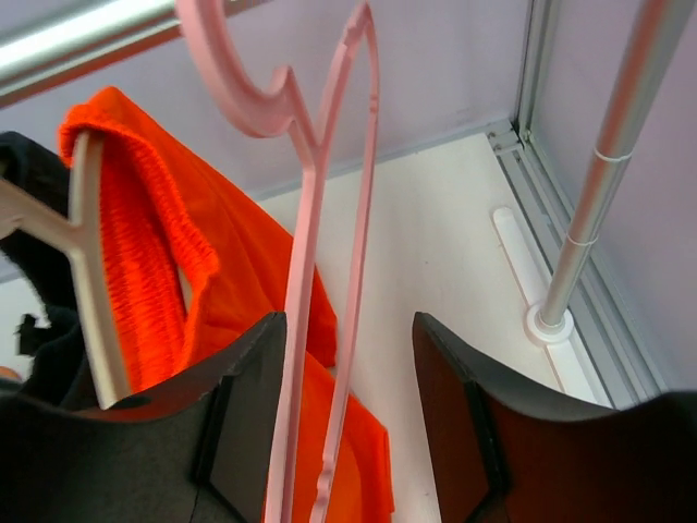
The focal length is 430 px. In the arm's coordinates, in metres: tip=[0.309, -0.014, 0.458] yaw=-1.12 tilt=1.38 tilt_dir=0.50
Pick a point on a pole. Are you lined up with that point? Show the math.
Pole: at (661, 19)
Going straight down, the gripper lands at: (439, 450)
Offset right in the picture ≈ 0.134 m
Offset up in the picture ≈ 0.118 m
Picture right, in the arm's axes = (cos(yaw), sin(yaw)) = (cos(-1.12), sin(-1.12)) = (0.436, -0.900)
Picture up, in the arm's axes = (-sin(yaw), cos(yaw)) = (0.900, 0.436)
Move = offset right · picture right + offset up · picture up = 0.134 · (0.436, -0.900) + 0.118 · (0.900, 0.436) = (0.165, -0.069) m
Goal = tip + move = (0.309, -0.014) + (0.165, -0.069) = (0.474, -0.083) m
Length of the move = √(0.165² + (-0.069)²) = 0.179 m
Lined up (within 0.02 m)? 0.179 ≥ 0.02, so no
